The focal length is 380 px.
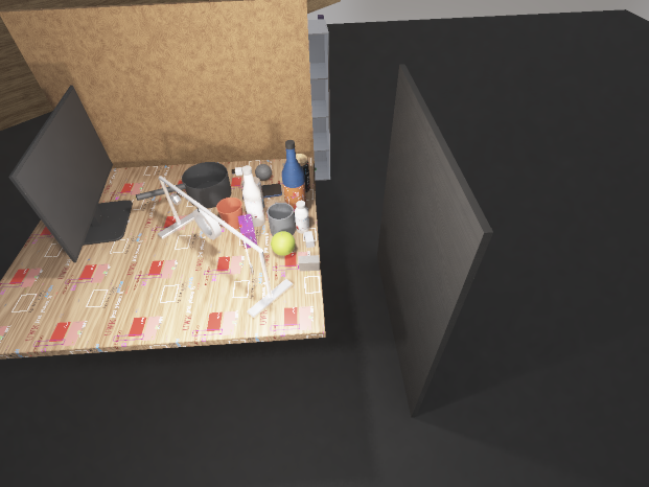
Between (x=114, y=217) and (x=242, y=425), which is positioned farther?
(x=242, y=425)

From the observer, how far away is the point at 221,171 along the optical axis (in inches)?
59.41

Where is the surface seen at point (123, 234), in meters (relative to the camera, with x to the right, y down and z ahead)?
(-0.710, -0.032, 1.350)

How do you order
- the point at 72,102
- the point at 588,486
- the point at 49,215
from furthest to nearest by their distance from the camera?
1. the point at 588,486
2. the point at 72,102
3. the point at 49,215

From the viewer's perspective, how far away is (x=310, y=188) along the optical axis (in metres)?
1.515

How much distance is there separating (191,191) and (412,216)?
0.805m

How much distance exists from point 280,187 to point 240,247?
0.332m

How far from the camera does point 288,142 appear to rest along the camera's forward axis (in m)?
1.194

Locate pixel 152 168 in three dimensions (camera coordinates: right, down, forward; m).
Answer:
(-0.738, -0.321, 1.633)

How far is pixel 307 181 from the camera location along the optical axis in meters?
1.459

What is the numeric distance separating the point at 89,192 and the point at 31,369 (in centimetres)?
103.6

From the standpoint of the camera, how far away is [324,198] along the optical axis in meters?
2.564

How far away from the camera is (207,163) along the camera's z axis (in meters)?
1.494

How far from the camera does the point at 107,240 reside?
4.352 feet

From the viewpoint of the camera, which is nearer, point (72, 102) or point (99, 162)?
point (72, 102)

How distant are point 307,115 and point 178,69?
1.753ft

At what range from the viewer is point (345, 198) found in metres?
2.559
